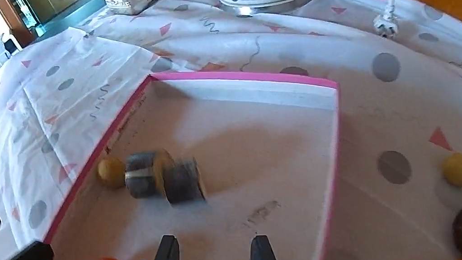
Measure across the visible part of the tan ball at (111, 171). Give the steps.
True size ≈ 2.5 cm
Edges: (111, 157), (111, 188)
Size in the image = 188 - 157 = 31 px
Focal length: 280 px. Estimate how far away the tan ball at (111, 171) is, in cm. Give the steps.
Distance = focal length × true size / size in the image = 280 × 2.5 / 31 = 22.6 cm
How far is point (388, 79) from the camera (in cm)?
22.7
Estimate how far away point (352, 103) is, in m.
0.22
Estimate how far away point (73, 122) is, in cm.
31.2
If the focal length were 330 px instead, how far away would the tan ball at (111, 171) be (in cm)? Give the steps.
Distance = focal length × true size / size in the image = 330 × 2.5 / 31 = 26.6 cm
